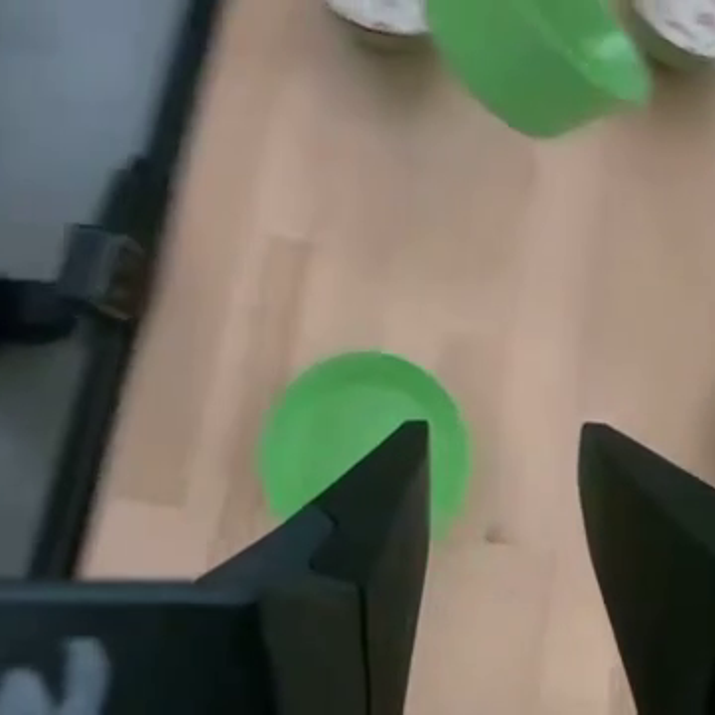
What planar move lines the claw up with the plain green bowl at 545,60, no forward motion?
a: right: 0.030 m; up: 0.078 m
b: right: 0.030 m; down: 0.078 m
c: left: 0.030 m; down: 0.078 m
d: left: 0.030 m; up: 0.078 m

a

Can you tell how far the plain green bowl at 545,60 is from the camera?
a: 0.259 m
b: 0.129 m

a

